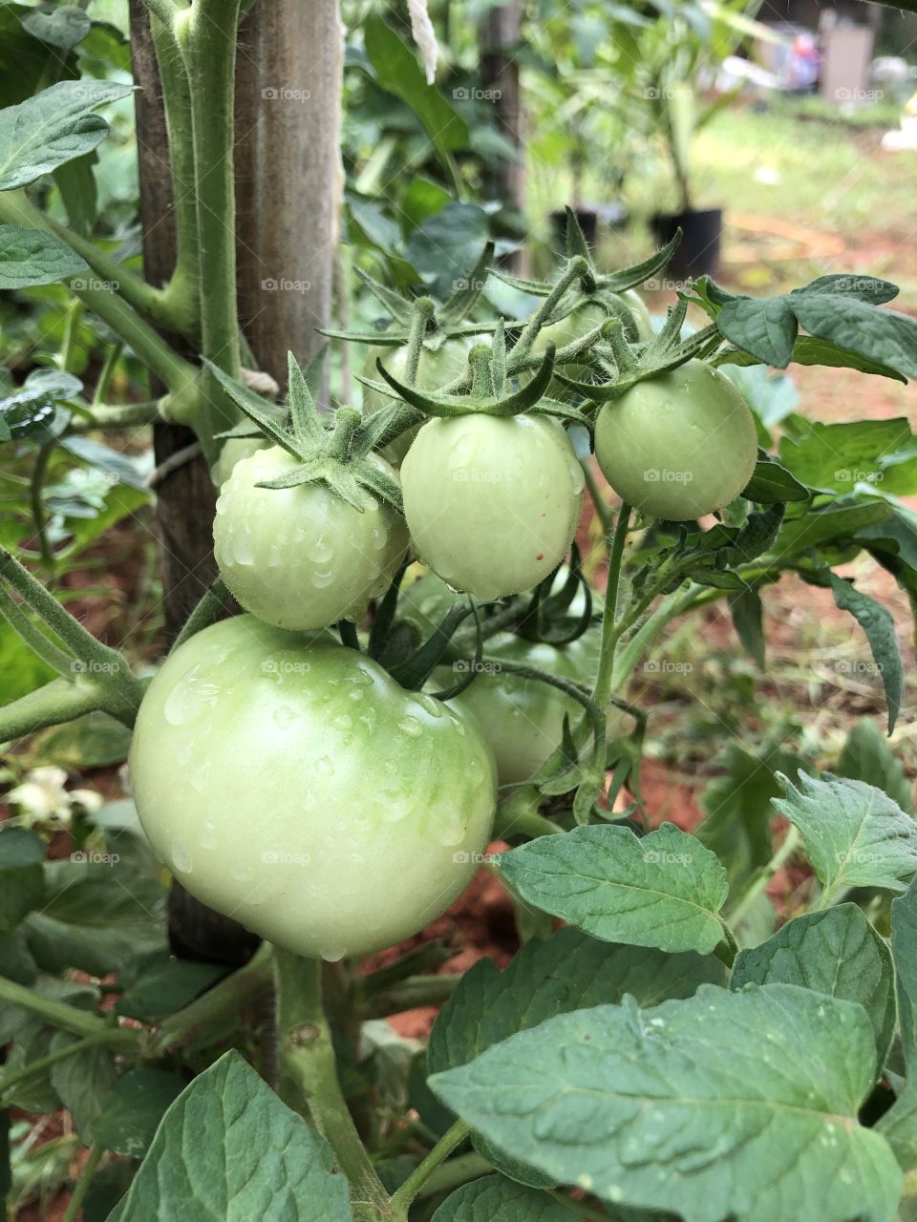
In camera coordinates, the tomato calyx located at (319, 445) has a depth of 0.284 metres.
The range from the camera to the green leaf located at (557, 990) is 0.322 metres.
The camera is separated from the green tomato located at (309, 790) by 0.294 metres.
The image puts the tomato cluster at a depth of 0.300 metres.
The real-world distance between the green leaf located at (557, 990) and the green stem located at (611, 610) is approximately 0.078 metres.
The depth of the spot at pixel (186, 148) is 0.329 metres.
